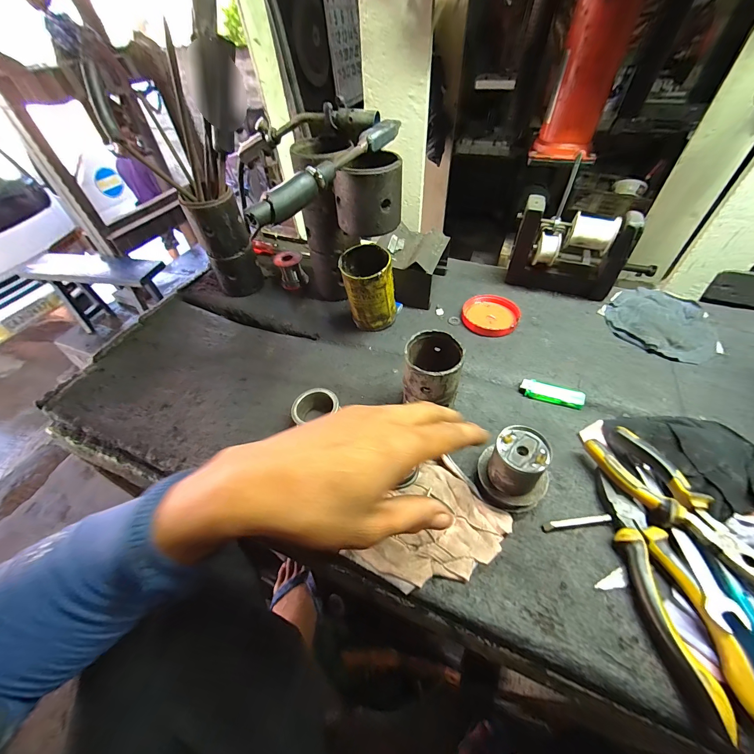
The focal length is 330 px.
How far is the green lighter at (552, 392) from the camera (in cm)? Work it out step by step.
Endpoints: (519, 386), (585, 403)
Actual span ~ 9.2 cm
Apparent span = sqrt((585 - 519)**2 + (403 - 386)**2) = 68 px
Distance from the camera = focal length * actual span / apparent span = 330 * 9.2 / 68 = 44.6 cm
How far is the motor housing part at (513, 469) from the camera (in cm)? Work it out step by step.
Endpoints: (514, 425), (514, 514)
Actual span ~ 9.4 cm
Apparent span = 514 - 425 = 89 px
Distance from the camera = focal length * actual span / apparent span = 330 * 9.4 / 89 = 34.9 cm
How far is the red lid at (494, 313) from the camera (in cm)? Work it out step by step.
Endpoints: (460, 316), (521, 315)
Actual span ~ 10.0 cm
Apparent span = sqrt((521 - 460)**2 + (316 - 315)**2) = 61 px
Distance from the camera = focal length * actual span / apparent span = 330 * 10.0 / 61 = 54.1 cm
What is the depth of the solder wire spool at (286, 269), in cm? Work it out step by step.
Endpoints: (289, 251), (289, 291)
Actual span ~ 7.6 cm
Apparent span = 291 - 251 = 40 px
Distance from the camera = focal length * actual span / apparent span = 330 * 7.6 / 40 = 62.7 cm
